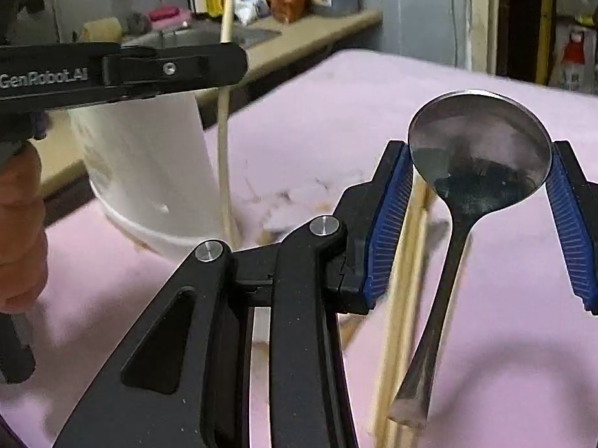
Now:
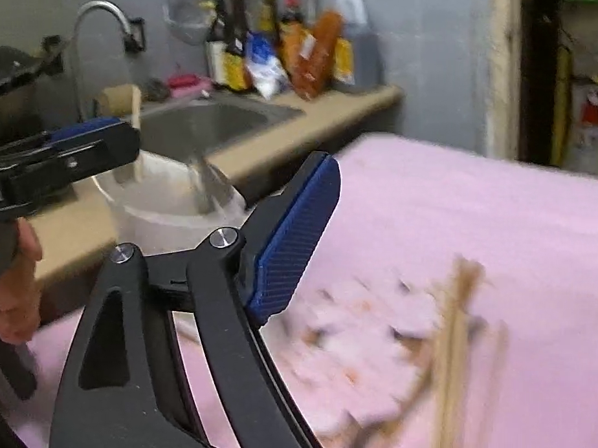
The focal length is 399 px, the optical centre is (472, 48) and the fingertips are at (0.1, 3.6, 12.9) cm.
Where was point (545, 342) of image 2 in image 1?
[511, 247]
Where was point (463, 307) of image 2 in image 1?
[427, 208]
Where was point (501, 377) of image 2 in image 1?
[460, 279]
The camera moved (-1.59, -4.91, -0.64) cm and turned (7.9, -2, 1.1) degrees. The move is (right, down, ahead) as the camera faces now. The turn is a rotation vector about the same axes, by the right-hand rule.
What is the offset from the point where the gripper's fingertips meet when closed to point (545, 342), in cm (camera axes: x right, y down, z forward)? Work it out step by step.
Same point in image 1: (511, 247)
Lens distortion: too large to triangulate
Depth by eye ≈ 23.0 cm
Right of the camera ≈ 5.4 cm
Down from the camera ≈ 21.7 cm
Offset = (right, down, depth) - fingertips = (5.4, 21.7, 23.0) - (0.1, 3.6, 12.9) = (5.3, 18.1, 10.1) cm
Between the fingers? no
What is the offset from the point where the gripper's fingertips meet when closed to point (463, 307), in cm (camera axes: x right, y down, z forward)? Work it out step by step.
Same point in image 1: (427, 208)
Lens distortion: too large to triangulate
Depth by eye ≈ 27.3 cm
Right of the camera ≈ -0.7 cm
Down from the camera ≈ 21.0 cm
Offset = (right, down, depth) - fingertips = (-0.7, 21.0, 27.3) - (0.1, 3.6, 12.9) = (-0.8, 17.4, 14.4) cm
Between the fingers? no
